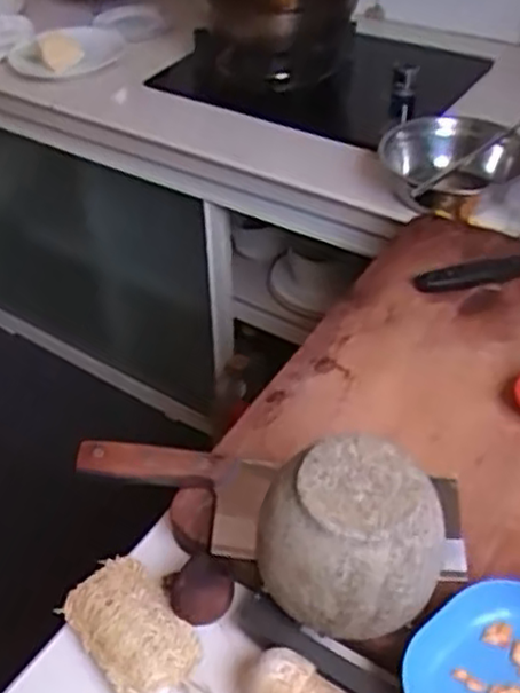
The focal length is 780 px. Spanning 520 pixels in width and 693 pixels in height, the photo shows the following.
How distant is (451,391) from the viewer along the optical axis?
2.333 ft

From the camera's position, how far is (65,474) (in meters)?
1.88

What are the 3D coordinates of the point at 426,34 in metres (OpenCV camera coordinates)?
(0.273, -0.518, 1.363)

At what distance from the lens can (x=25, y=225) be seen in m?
1.61

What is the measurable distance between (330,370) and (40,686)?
0.36 metres

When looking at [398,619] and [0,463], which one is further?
[0,463]

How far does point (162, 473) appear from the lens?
0.62 metres

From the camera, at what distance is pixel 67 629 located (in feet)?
1.83

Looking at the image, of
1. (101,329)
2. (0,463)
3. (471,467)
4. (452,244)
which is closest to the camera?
(471,467)

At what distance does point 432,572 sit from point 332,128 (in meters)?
0.79

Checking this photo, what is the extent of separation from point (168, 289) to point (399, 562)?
1009mm

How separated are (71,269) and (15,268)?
0.19 m

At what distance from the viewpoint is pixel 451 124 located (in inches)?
39.01

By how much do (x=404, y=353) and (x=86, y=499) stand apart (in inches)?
52.11

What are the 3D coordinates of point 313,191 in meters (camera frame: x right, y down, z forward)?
(0.067, -0.200, 1.039)

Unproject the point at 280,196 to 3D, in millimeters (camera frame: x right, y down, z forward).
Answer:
(25, -204, 1083)

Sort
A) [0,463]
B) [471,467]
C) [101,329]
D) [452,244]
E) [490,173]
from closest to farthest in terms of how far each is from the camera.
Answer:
[471,467] → [452,244] → [490,173] → [101,329] → [0,463]

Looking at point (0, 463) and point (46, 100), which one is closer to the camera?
point (46, 100)

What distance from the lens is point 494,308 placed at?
0.77 meters

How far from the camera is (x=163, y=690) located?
524 millimetres

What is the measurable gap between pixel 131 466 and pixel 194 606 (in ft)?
0.41

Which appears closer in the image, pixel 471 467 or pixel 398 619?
pixel 398 619

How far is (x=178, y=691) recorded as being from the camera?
53.1 centimetres
